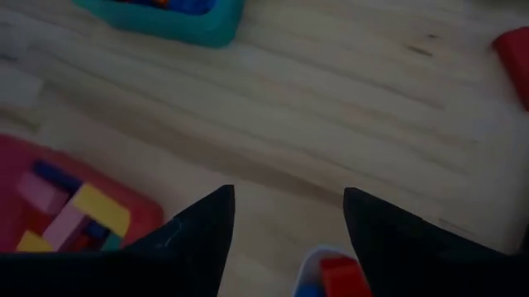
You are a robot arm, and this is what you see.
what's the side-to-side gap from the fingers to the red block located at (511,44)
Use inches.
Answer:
Right: 8.4 inches
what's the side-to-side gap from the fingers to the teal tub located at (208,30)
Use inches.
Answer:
Left: 2.7 inches
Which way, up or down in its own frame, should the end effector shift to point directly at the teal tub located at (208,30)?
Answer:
Up
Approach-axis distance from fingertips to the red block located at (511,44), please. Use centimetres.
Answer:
17.0 centimetres
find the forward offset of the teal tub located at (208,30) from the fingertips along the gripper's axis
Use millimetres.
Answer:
187 millimetres
